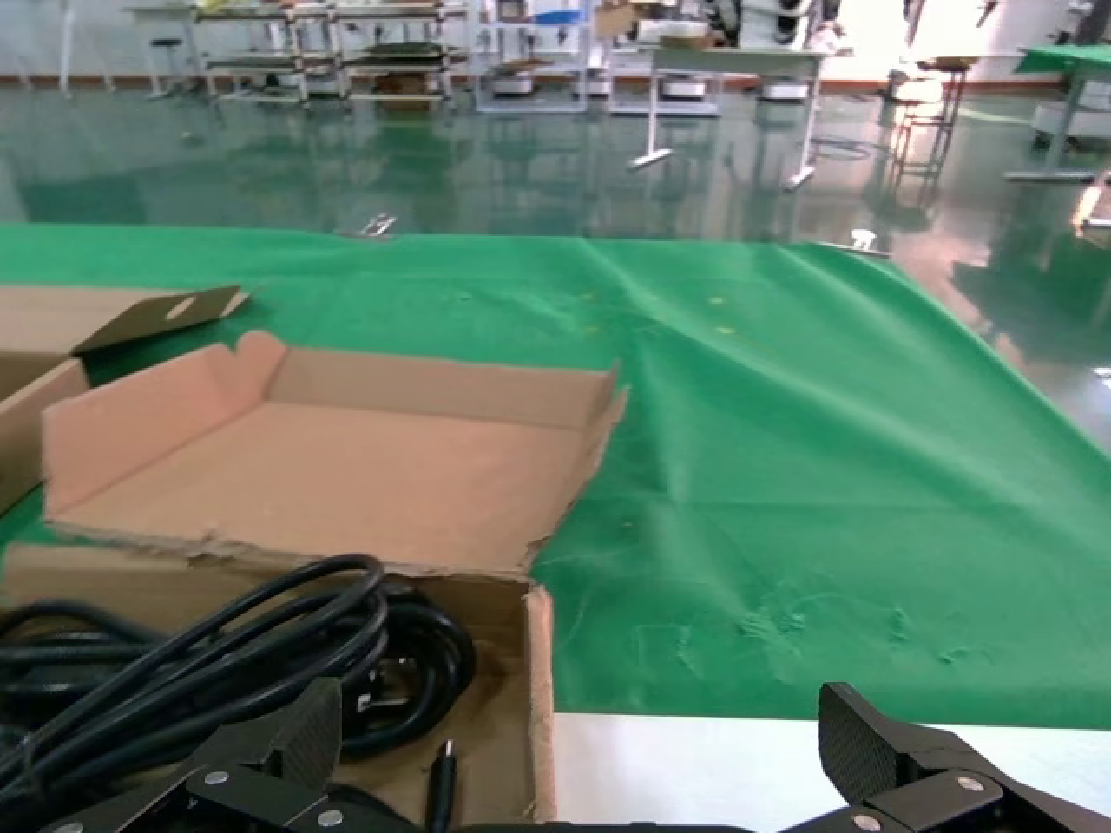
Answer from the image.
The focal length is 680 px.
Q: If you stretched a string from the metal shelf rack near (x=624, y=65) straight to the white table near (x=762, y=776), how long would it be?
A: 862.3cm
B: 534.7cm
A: B: 534.7cm
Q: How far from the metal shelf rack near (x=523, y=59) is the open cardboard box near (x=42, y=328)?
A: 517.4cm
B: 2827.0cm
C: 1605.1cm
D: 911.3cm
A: A: 517.4cm
